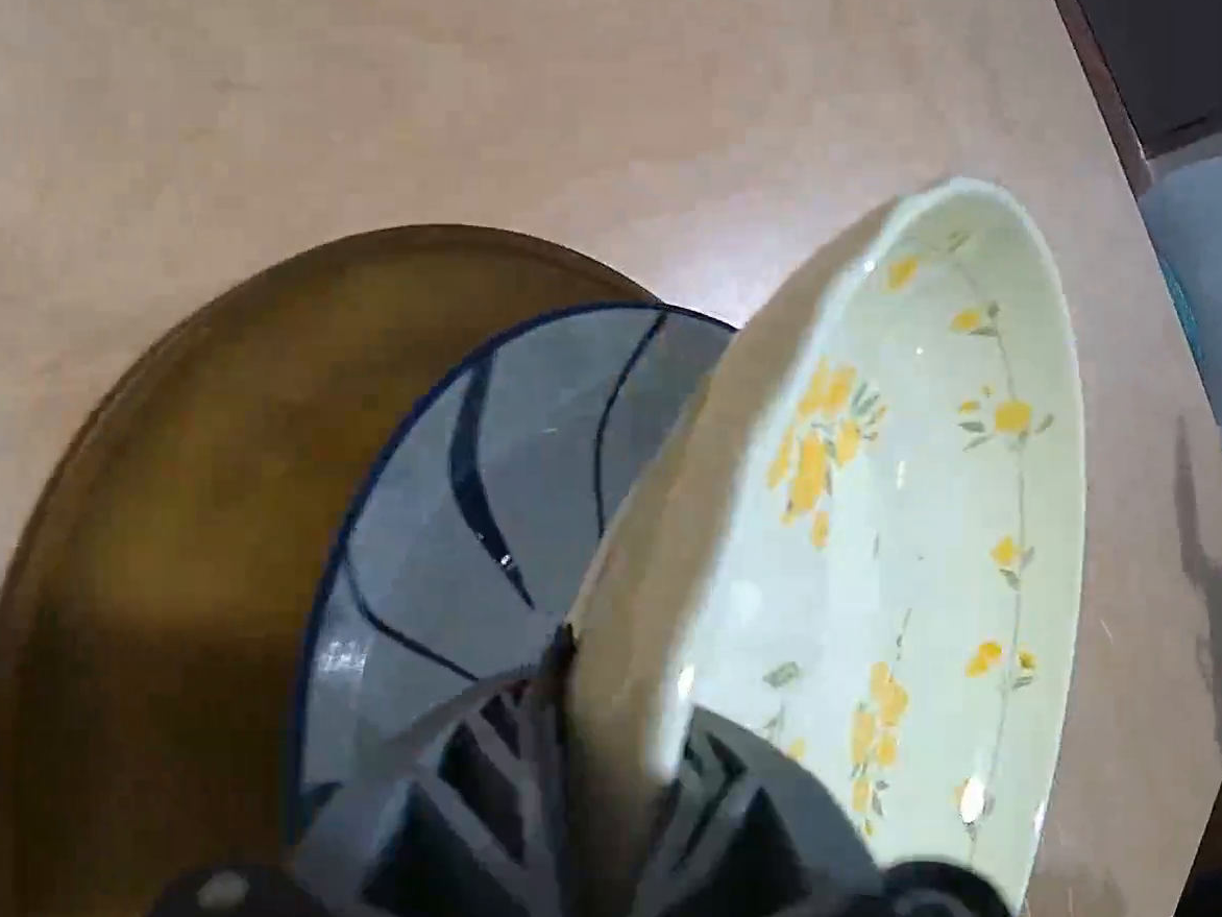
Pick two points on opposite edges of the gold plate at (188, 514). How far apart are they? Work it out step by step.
Physical size ≈ 15.2 cm
Edge pixels: (12, 889), (459, 227)
Apparent size = √((459 − 12)² + (889 − 227)²) = 799 px
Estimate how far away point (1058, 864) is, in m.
0.384
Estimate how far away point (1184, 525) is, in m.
0.590
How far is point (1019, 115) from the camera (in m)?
0.560
